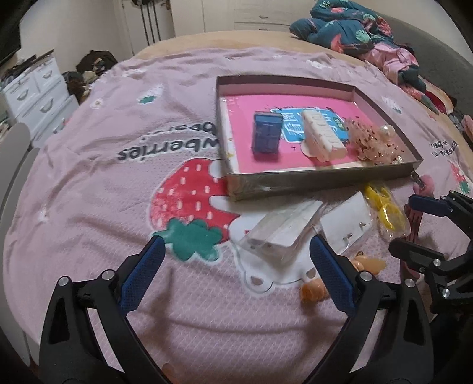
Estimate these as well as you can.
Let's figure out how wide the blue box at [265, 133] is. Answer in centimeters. Around 3.0 cm.
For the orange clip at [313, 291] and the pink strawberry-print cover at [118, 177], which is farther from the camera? The pink strawberry-print cover.
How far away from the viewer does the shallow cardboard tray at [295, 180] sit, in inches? Around 6.2 in.
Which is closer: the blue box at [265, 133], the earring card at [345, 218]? The earring card.
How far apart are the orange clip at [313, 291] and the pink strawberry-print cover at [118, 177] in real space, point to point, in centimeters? Around 23.6 cm.
